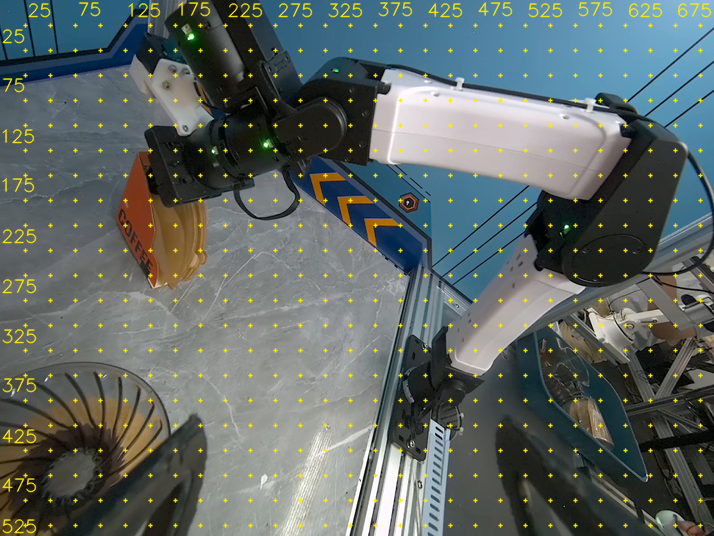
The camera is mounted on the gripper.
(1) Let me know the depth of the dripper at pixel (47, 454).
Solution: 0.204 meters
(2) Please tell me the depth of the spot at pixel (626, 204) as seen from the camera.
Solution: 0.219 meters
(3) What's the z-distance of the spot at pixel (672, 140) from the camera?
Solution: 0.193 meters
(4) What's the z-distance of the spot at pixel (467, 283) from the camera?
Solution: 0.766 meters
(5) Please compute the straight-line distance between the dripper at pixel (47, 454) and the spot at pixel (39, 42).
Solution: 0.577 meters
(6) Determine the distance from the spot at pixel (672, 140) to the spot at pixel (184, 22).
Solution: 0.335 meters
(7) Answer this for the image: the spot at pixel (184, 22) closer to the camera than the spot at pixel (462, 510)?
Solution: Yep
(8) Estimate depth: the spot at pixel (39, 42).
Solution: 0.445 meters
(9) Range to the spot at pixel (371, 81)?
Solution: 0.217 meters
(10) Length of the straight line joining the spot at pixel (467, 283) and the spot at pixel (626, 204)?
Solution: 0.560 meters
